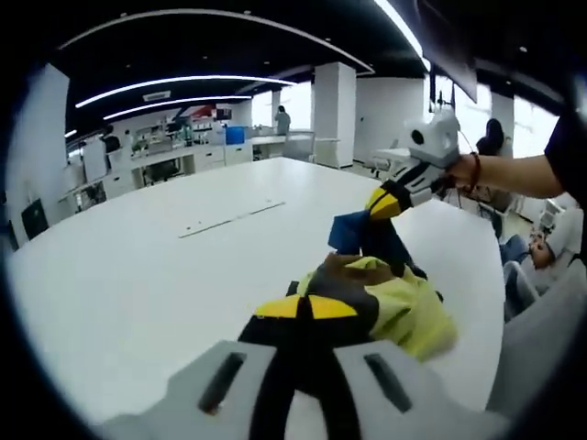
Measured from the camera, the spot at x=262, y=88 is 5.806 metres away.
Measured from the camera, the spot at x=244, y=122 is 6.346 metres away.
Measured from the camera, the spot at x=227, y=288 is 0.252 metres away.
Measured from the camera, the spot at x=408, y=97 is 3.661 metres away.
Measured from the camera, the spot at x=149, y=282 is 0.234 metres away.
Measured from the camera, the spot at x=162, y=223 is 0.415 metres away.
